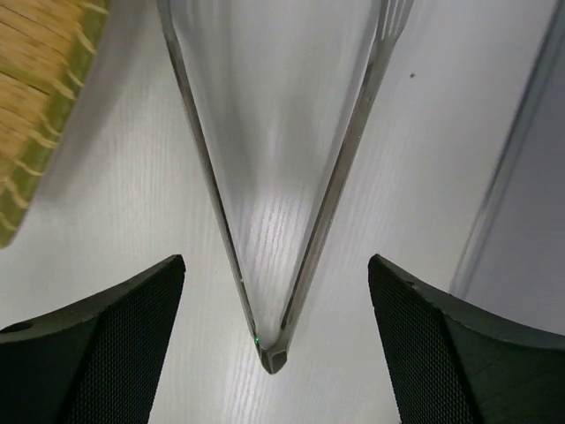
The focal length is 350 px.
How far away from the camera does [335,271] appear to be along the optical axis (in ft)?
0.797

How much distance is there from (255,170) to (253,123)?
0.028 meters

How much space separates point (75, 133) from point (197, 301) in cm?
12.8

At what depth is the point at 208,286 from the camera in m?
0.235

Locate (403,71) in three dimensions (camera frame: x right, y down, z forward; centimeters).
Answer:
(7.2, -8.4, 20.2)

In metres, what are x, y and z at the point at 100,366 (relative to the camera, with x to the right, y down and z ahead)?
(-0.043, 0.036, 0.081)

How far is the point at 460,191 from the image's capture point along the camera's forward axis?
0.233m

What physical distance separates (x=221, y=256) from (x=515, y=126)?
0.689 ft

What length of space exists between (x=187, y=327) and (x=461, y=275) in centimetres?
20.4

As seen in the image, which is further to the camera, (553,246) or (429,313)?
(553,246)

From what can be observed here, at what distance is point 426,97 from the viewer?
209 millimetres

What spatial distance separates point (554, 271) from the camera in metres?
0.220

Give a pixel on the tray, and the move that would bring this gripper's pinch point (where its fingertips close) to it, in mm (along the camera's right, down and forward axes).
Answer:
[35,87], offset (-114, -81, 14)

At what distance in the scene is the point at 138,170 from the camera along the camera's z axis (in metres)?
0.203

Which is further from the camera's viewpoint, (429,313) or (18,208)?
(18,208)

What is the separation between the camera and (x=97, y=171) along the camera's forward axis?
201 millimetres

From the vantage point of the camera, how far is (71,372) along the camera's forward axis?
70 mm

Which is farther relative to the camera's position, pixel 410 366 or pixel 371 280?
pixel 371 280
